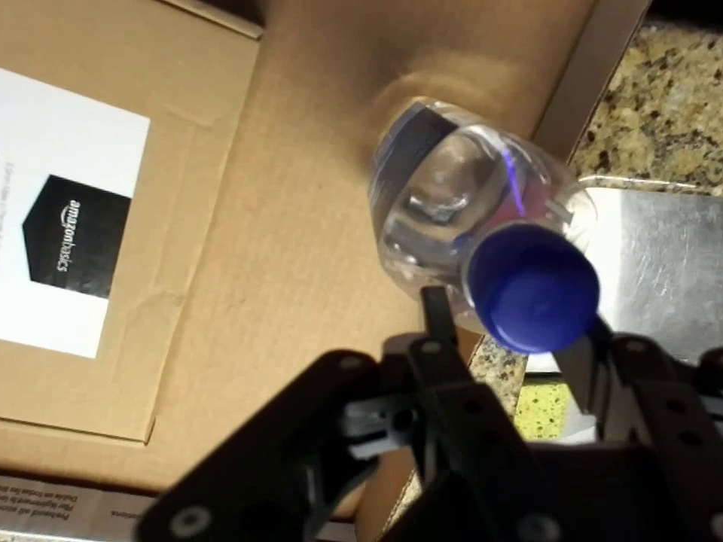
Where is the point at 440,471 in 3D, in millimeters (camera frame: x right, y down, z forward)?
(14, 36, 97)

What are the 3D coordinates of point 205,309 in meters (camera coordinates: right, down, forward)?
(-0.091, 0.022, 0.333)

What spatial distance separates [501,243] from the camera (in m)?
0.148

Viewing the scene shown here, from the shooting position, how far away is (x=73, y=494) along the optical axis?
36.5 cm

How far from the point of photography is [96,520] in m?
0.357

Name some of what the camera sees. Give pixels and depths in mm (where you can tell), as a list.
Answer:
- clear plastic bottle [474, 200]
- flat brown cardboard package [199, 174]: 279 mm

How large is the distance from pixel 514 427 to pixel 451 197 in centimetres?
11.0

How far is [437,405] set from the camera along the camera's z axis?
97 mm

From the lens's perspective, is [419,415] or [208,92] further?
[208,92]

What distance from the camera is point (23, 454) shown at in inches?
14.19

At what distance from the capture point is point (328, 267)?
0.331m

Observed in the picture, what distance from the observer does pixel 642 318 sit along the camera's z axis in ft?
1.854

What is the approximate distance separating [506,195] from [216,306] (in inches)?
8.19

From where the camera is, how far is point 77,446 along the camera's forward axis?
0.362 metres

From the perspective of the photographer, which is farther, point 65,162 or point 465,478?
point 65,162

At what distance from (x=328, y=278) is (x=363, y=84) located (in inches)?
4.46

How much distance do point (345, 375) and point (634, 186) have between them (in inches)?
11.21

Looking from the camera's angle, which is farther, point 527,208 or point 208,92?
point 208,92
